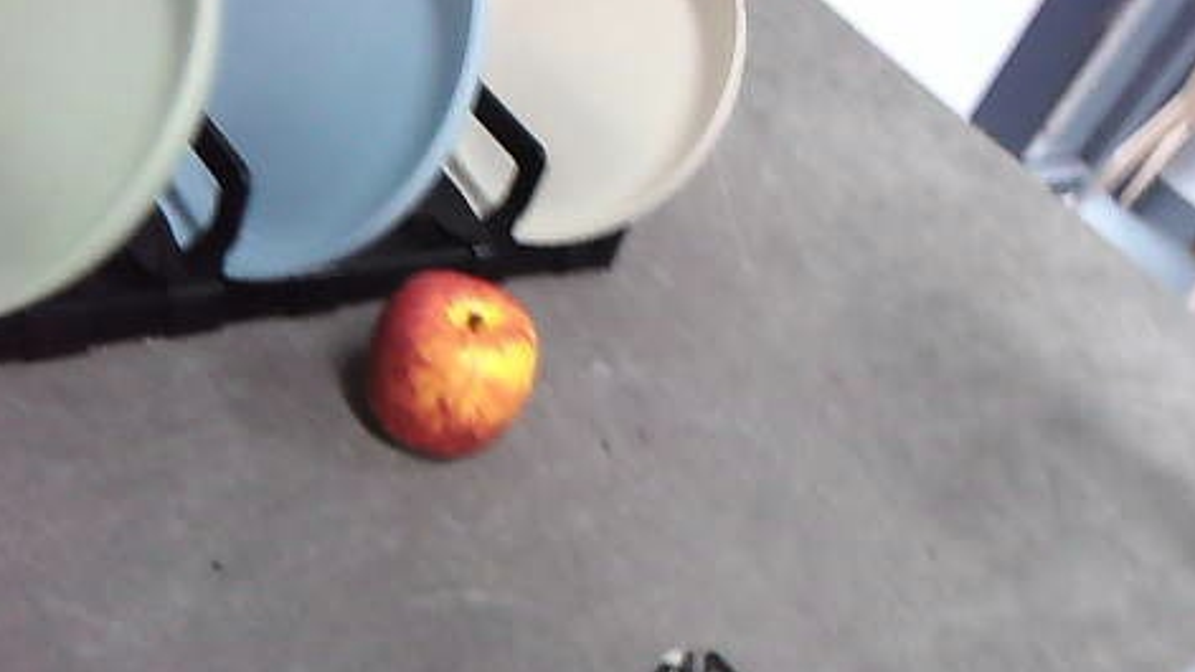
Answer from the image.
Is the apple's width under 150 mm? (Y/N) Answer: Y.
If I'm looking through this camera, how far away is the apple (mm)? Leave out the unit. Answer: 462
